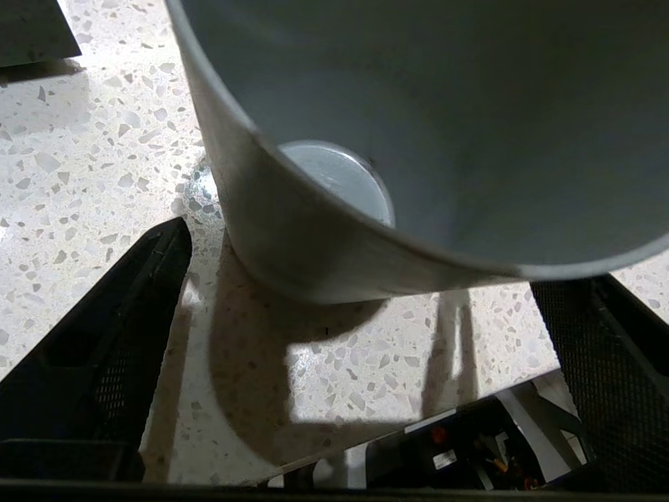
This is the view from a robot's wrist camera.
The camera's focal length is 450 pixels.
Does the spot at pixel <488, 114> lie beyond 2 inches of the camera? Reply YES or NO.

YES

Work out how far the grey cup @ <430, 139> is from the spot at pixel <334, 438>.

About 3.9 inches

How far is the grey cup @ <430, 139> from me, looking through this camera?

About 5.3 inches

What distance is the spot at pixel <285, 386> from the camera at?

About 5.8 inches

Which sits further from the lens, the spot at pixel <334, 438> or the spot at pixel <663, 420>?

The spot at pixel <334, 438>

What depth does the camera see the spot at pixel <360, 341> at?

About 6.2 inches

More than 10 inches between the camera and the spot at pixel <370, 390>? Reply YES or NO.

NO

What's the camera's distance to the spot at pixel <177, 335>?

About 5.6 inches

